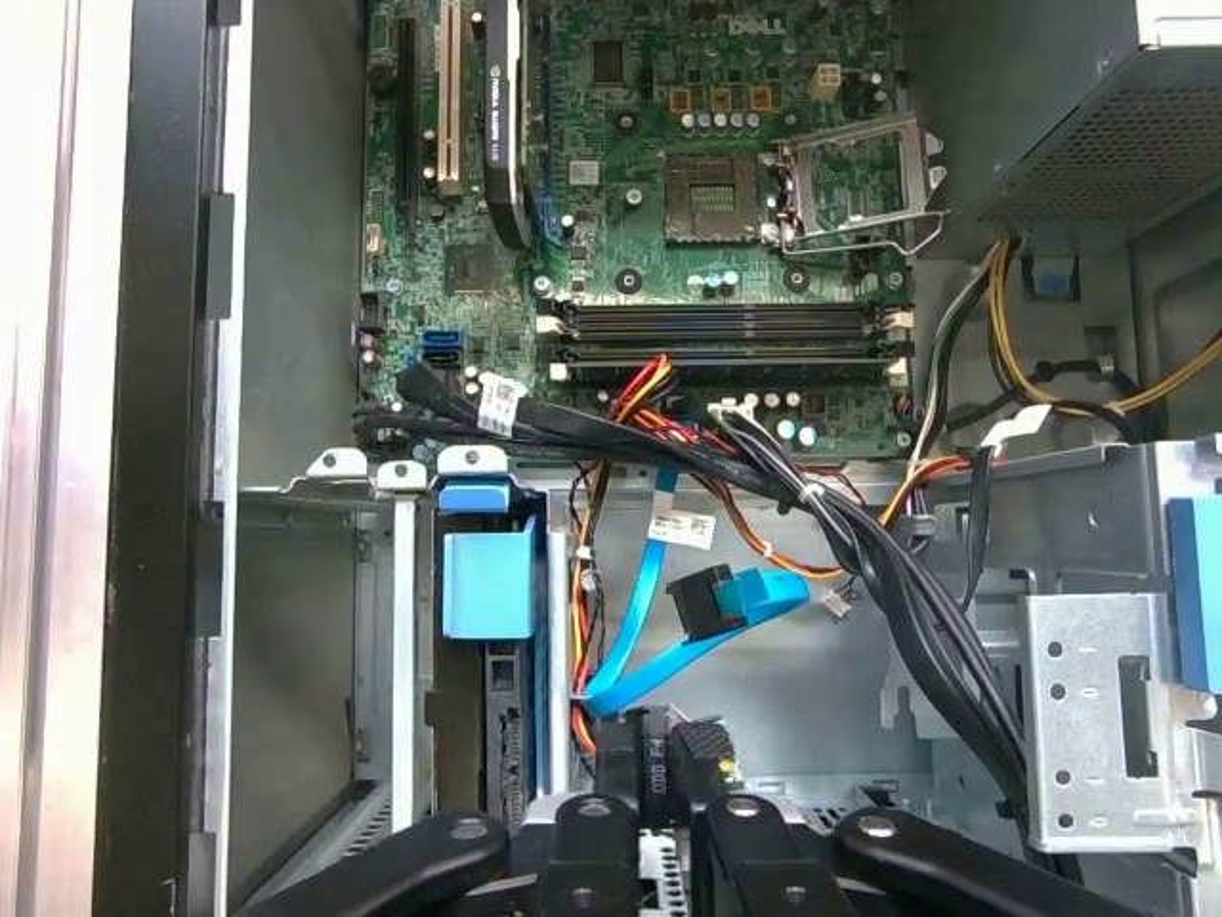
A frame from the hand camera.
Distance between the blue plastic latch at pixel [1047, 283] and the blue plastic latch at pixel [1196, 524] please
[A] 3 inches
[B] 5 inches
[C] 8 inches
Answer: C
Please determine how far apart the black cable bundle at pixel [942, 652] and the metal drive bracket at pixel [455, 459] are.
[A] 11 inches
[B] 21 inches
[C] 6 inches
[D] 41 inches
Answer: C
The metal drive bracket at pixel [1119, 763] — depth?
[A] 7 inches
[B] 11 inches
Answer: A
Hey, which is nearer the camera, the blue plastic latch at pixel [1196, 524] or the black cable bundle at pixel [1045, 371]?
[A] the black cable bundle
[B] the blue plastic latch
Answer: B
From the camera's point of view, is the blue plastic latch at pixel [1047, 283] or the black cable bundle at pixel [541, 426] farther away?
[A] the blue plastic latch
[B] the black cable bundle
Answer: A
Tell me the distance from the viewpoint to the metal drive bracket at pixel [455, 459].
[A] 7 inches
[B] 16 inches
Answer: A
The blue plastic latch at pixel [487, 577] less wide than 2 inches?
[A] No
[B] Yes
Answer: B
